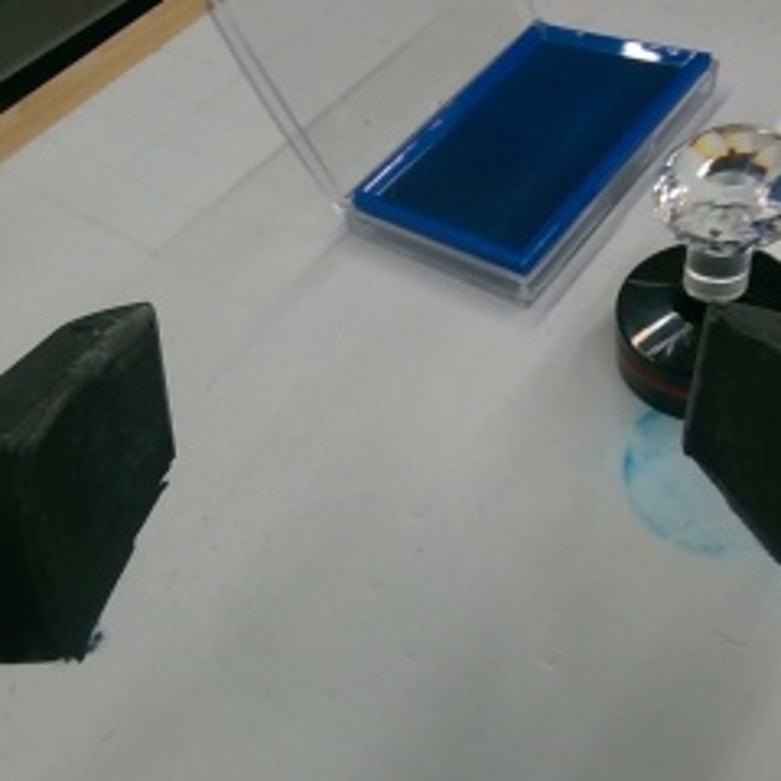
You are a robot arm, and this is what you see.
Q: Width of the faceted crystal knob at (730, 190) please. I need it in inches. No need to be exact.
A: 1 inch
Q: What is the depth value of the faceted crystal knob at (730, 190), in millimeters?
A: 161 millimeters
